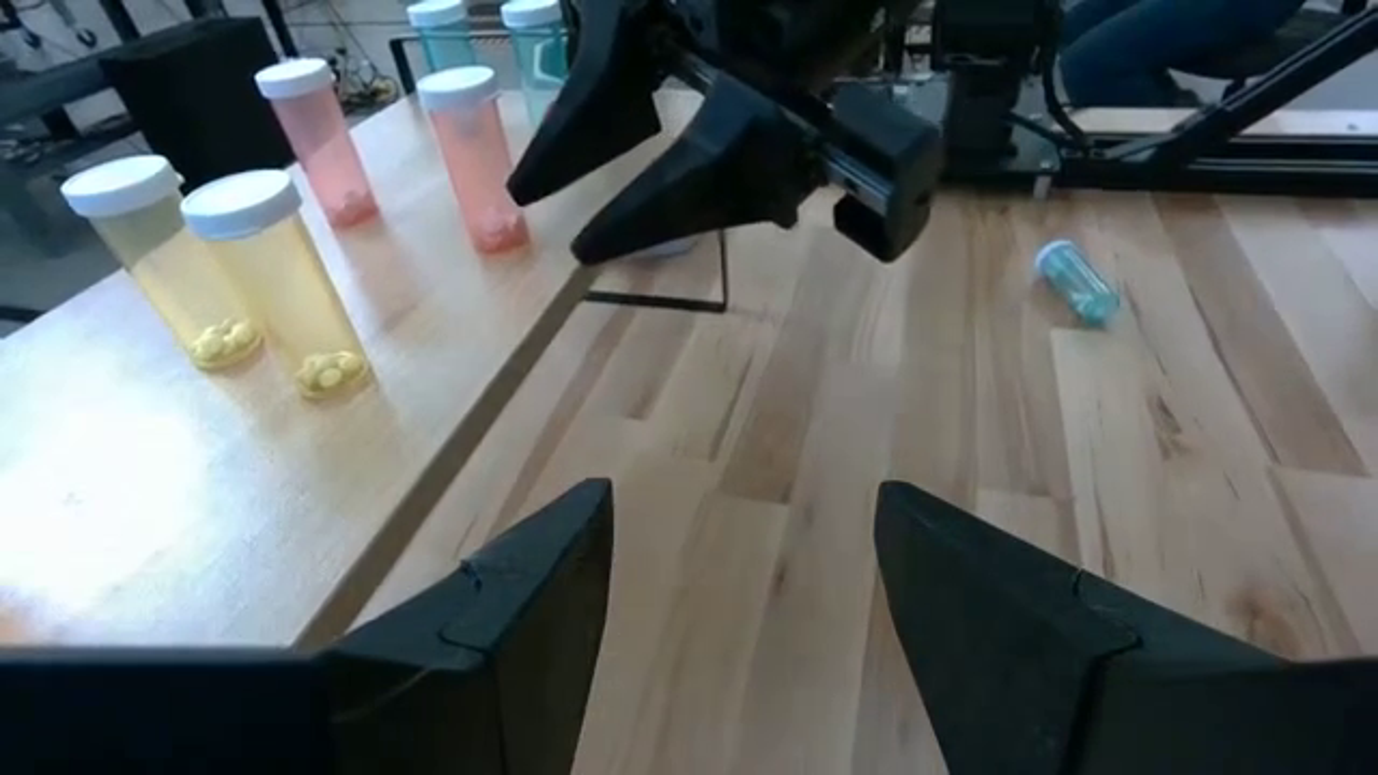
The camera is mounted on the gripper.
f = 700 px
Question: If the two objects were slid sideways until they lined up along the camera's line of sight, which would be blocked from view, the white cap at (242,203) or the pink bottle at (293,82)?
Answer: the pink bottle

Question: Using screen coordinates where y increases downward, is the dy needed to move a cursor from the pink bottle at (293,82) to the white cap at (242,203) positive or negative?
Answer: positive

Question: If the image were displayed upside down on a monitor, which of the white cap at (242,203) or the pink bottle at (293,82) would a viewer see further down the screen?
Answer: the pink bottle

